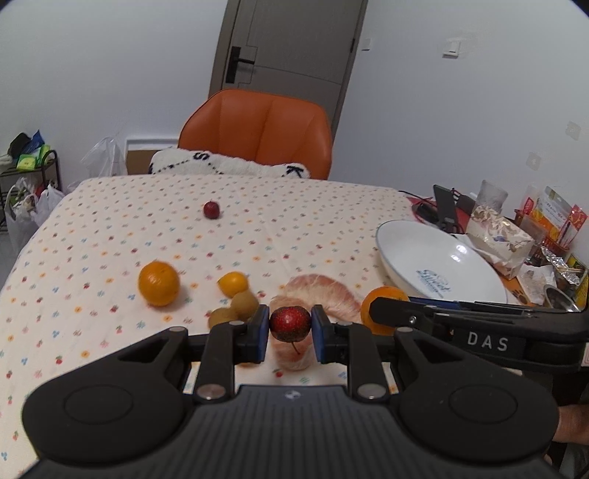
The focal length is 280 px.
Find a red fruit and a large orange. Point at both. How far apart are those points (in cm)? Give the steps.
Red fruit: at (289, 321), depth ≈ 14.0 cm
Large orange: at (158, 283), depth ≈ 20.3 cm
Gap across the image ≈ 10.8 cm
Depth gap = 20.3 - 14.0 = 6.3 cm
Distance = √(gap across the image² + depth gap²) = √(10.8² + 6.3²) = 12.5 cm
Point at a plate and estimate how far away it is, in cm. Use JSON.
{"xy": [426, 261], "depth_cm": 36.6}
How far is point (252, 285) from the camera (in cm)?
26.8
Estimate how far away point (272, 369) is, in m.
0.19
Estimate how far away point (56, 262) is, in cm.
21.7
